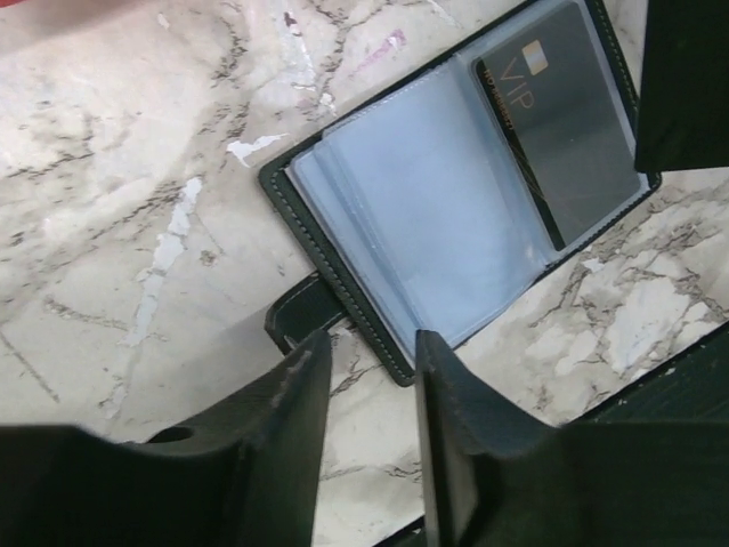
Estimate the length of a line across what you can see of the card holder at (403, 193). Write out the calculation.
Actual span ≈ 10.0 cm
Edge pixels: (387, 91), (517, 297)
Apparent span = √((517 − 387)² + (297 − 91)²) = 244 px
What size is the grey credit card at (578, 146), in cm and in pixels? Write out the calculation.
Actual span ≈ 8.6 cm
Edge pixels: (524, 30), (609, 213)
Apparent span = √((609 − 524)² + (213 − 30)²) = 202 px
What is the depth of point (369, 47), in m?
0.176
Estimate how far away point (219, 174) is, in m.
0.166
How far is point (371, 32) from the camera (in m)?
0.176
